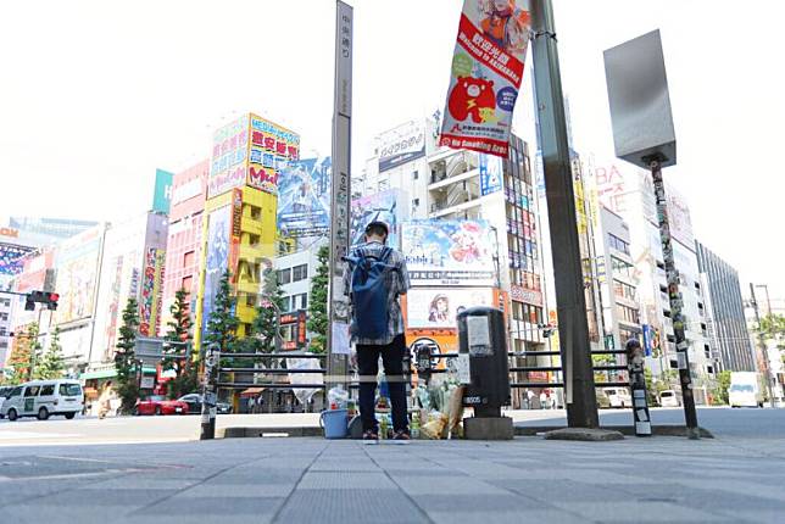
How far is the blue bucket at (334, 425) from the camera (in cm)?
535.2
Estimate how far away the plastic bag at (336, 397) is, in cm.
558.2
